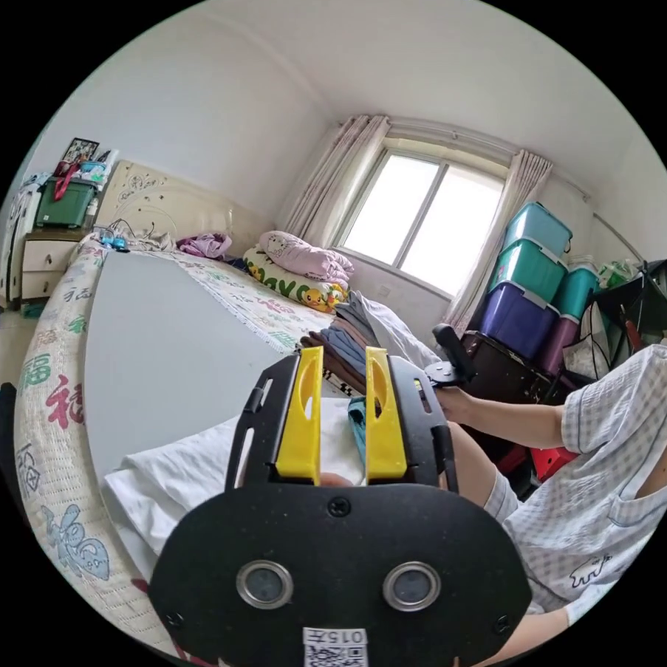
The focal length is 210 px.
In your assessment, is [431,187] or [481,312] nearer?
[481,312]

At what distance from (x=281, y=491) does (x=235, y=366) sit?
1.607ft

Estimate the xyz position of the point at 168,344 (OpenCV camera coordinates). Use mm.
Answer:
(-412, 22, 424)

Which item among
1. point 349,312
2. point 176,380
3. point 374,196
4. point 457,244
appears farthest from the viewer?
point 374,196

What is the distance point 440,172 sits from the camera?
212.1 cm

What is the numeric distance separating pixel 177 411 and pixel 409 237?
8.993 feet

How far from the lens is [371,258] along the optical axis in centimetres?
244.6

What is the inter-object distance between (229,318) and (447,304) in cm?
207.1

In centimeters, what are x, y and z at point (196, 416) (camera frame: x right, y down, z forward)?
(-23.2, 13.5, 28.9)

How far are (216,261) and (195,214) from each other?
2.293 feet

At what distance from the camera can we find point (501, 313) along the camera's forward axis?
3.884 ft

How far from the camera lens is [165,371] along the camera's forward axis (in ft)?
1.121

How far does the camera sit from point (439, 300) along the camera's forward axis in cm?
205.2

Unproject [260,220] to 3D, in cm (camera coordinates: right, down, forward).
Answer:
(-108.7, -166.3, 270.9)

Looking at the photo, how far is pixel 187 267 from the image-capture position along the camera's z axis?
1.325 m

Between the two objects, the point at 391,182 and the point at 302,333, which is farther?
the point at 391,182

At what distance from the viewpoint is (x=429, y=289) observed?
2121 mm

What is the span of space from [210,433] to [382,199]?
3168mm

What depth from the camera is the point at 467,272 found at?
1.858 metres

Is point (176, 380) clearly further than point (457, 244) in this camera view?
No

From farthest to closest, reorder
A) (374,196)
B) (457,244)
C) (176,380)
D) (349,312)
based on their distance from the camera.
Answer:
(374,196), (457,244), (349,312), (176,380)

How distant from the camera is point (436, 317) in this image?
2.045 meters

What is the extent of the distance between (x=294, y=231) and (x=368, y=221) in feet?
3.393
